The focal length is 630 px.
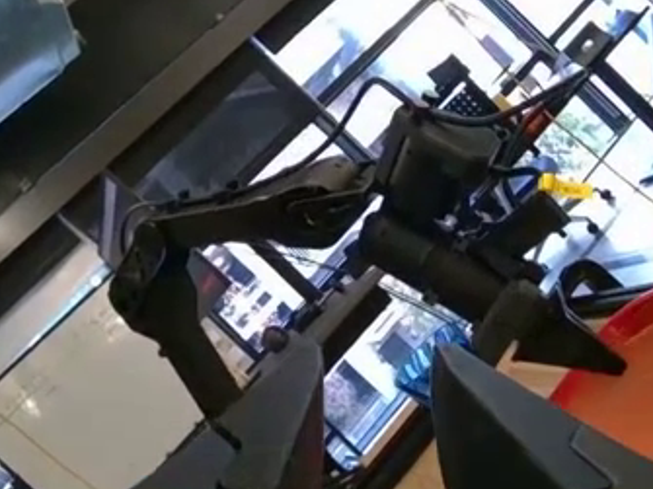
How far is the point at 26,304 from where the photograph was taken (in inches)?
130.22

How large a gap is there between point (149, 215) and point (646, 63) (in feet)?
14.923

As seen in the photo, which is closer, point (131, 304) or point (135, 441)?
point (131, 304)

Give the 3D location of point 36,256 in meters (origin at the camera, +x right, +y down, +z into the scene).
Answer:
(-1.556, 0.064, 3.358)

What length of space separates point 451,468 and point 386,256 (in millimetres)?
397

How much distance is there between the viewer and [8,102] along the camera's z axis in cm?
311.1

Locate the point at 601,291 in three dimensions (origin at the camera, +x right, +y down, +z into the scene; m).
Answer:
(0.316, 0.054, 0.722)

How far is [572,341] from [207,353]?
15.28 inches

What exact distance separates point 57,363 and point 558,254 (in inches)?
112.33

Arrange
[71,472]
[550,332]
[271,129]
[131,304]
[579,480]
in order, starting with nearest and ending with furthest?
[579,480] → [550,332] → [131,304] → [71,472] → [271,129]

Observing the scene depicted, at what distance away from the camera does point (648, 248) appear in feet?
9.720

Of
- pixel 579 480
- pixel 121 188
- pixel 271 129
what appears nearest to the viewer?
pixel 579 480

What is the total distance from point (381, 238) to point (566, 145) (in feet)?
11.854

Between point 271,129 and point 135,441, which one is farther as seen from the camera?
point 271,129

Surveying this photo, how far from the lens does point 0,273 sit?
330.6 centimetres

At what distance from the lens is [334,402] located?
3.448 m

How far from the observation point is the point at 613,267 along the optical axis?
307.7cm

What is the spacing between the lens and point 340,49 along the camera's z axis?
395.1 cm

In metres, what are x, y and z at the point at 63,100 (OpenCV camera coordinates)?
(-1.430, -0.782, 3.429)

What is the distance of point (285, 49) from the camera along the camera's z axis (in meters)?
3.867

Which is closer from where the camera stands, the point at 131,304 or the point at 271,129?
the point at 131,304

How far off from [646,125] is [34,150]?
11.067 feet

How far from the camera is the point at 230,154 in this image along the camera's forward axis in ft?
12.146
